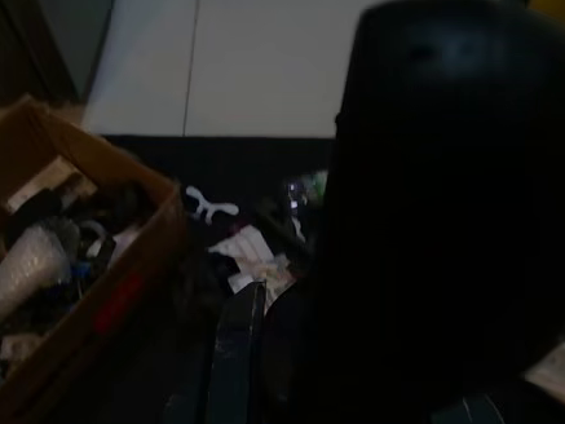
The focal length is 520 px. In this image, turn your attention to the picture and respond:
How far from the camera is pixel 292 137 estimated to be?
2.605ft

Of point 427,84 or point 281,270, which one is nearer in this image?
point 427,84

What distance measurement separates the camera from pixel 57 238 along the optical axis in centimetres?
57.7

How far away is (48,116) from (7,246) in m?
0.167

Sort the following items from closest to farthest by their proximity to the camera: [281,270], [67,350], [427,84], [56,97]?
[427,84], [67,350], [281,270], [56,97]

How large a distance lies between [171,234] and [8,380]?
0.226m

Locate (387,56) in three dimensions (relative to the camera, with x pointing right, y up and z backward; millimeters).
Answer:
(12, 18, -62)

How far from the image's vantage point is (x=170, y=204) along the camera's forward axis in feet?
1.834

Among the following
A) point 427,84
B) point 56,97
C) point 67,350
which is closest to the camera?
point 427,84

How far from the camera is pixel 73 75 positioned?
0.765 metres

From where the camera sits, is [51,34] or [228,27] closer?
[51,34]

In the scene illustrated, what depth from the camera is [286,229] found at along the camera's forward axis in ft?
2.277

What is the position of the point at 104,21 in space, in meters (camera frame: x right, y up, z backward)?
(-0.306, 0.327, -0.901)

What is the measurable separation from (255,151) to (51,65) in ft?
1.028

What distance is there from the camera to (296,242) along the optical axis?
68.4 centimetres

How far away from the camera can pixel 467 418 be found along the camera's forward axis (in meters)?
0.075

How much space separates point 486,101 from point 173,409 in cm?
5.7

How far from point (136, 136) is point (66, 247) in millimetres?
263

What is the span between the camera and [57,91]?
78.3cm

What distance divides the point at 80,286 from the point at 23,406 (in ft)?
0.467

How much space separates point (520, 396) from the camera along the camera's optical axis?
1.963 ft

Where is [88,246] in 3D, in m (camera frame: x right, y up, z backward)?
(-0.236, -0.042, -0.629)

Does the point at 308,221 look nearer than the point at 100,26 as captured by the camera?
Yes
